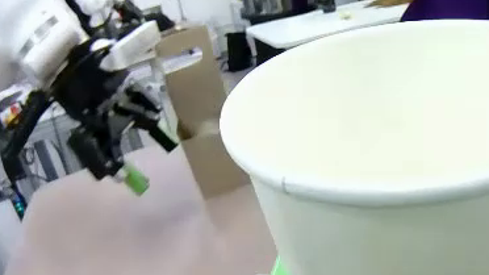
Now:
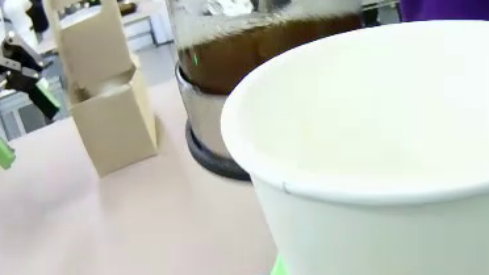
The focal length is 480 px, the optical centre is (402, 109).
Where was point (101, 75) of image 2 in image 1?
[203, 115]
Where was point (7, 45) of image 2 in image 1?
[128, 91]
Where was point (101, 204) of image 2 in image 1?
[214, 222]
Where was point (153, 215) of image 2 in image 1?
[264, 230]
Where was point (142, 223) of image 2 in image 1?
[256, 236]
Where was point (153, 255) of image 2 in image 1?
[273, 261]
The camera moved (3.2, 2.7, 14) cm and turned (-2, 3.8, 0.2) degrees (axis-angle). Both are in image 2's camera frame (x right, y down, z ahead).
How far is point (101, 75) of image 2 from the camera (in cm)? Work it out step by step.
Match in image 1: (203, 115)
Lens distortion: too large to triangulate
Depth by eye: about 53.7 cm
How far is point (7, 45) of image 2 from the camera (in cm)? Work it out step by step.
Match in image 1: (128, 91)
Lens distortion: too large to triangulate
Depth by eye: about 36.6 cm
